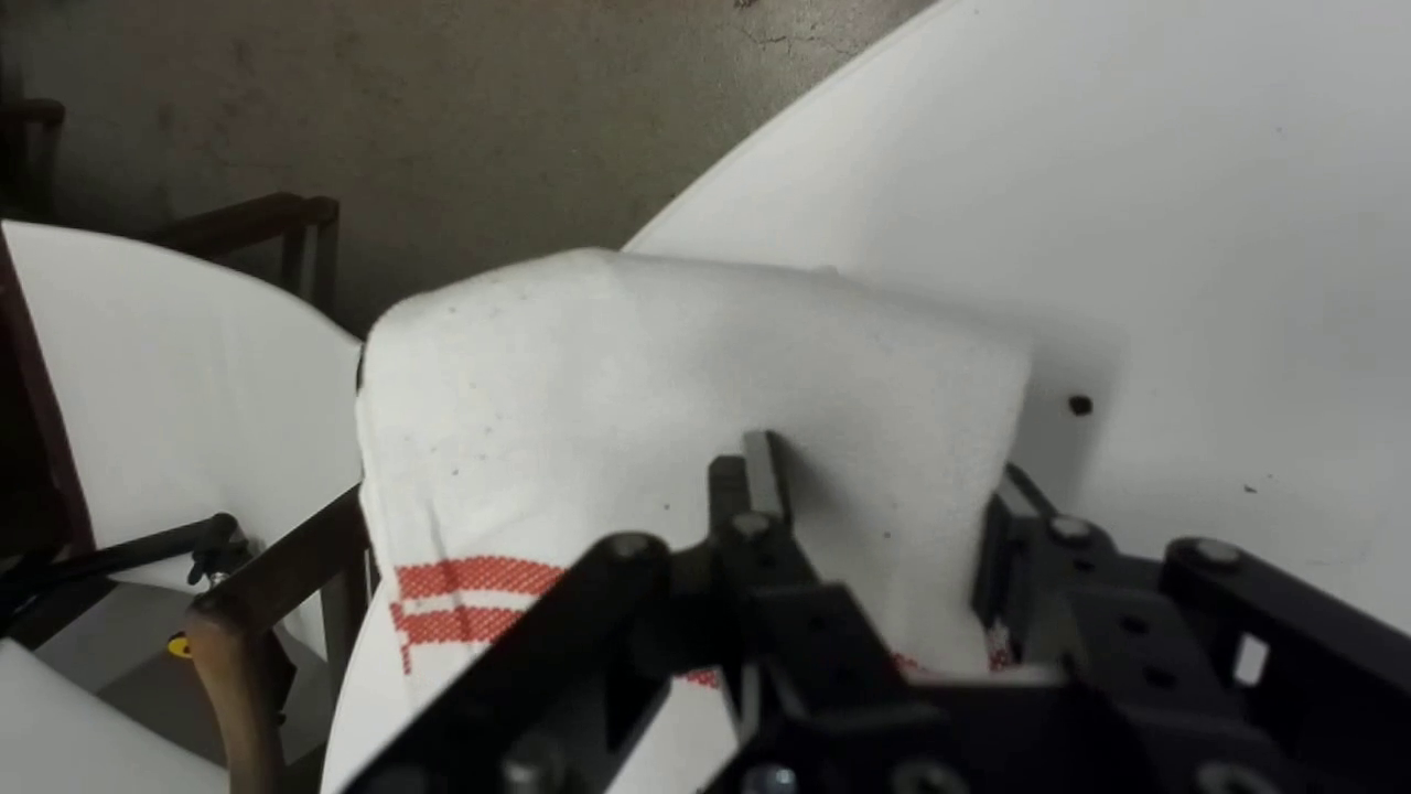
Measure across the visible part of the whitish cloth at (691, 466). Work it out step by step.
Actual size: about 14.4 cm
Edge pixels: (364, 485), (1008, 448)
Size in the image = sqrt((1008 - 364)^2 + (485 - 448)^2) = 645 px
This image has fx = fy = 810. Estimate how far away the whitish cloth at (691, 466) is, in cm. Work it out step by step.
Distance from the camera = focal length * actual size / size in the image = 810 * 14.4 / 645 = 18.1 cm
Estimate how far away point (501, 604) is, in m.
0.186
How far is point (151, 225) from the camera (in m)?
1.323
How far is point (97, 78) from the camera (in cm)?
127.3
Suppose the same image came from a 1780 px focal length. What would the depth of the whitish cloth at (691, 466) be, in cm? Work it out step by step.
Distance from the camera = focal length * actual size / size in the image = 1780 * 14.4 / 645 = 39.7 cm
